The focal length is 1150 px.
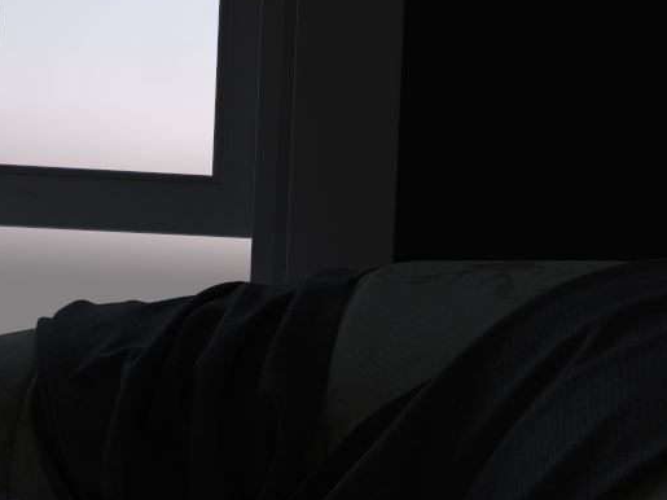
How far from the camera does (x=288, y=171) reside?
2000 millimetres

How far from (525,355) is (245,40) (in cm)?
115

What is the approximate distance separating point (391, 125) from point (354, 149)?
0.08 metres

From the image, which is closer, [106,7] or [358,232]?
[358,232]

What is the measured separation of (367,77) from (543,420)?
43.5 inches

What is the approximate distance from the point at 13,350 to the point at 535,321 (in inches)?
29.0

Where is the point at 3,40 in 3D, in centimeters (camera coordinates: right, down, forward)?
(-56, -36, 207)

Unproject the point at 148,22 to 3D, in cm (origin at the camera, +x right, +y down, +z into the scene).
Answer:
(-32, -39, 207)

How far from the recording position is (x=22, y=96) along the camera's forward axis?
2069mm

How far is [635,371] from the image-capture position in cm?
90

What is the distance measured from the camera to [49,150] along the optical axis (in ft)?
6.78

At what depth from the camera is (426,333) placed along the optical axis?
1.19 meters

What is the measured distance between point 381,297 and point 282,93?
79 cm

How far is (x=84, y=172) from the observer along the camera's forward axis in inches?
80.3

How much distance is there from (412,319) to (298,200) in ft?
2.47

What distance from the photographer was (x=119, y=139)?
2066 mm

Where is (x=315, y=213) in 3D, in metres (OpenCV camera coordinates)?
(-0.03, -0.06, 1.95)

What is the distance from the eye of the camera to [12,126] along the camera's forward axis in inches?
81.4

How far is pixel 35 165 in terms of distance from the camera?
2.07 m
